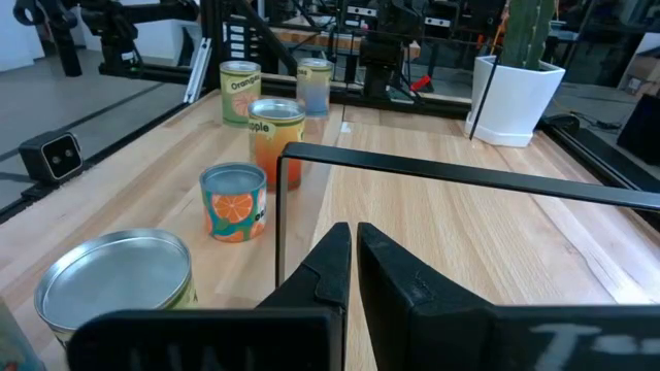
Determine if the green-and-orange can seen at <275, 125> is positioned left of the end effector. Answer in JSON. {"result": true}
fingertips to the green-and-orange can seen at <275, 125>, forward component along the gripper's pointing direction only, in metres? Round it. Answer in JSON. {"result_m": 0.27}
